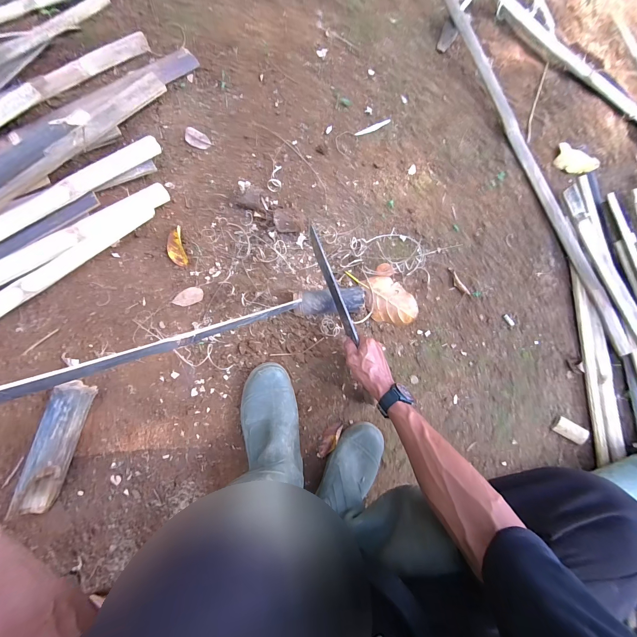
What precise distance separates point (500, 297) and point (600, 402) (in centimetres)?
34.2

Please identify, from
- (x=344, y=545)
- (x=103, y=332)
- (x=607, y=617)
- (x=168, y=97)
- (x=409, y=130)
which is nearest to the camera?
(x=607, y=617)

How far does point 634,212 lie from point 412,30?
2.272 ft

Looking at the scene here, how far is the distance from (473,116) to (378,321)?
52.3 cm

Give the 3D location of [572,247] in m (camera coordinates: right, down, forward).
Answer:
(0.566, -0.158, 0.631)

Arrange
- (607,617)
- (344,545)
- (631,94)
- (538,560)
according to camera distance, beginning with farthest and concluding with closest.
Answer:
(631,94), (344,545), (538,560), (607,617)

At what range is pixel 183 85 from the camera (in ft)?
1.91

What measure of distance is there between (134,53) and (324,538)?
88.2cm

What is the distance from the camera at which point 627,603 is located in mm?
280

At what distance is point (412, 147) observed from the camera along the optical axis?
63.4 centimetres

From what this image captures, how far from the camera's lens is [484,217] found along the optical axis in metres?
0.63

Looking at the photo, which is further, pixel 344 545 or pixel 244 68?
pixel 244 68

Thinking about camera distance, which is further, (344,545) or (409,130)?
(409,130)

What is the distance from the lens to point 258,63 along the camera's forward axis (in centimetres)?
60.2

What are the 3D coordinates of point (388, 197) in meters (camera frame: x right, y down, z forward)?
(0.152, -0.263, 0.616)

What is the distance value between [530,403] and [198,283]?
766mm

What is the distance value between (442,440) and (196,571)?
314mm

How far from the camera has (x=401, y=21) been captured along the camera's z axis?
0.66m

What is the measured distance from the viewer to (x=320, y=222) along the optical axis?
59.8cm

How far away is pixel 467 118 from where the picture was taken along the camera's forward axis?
2.133 feet

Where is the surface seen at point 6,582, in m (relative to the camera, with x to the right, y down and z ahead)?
(-0.223, 0.188, 0.203)

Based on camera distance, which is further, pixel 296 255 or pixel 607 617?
pixel 296 255

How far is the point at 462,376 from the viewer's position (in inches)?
24.43
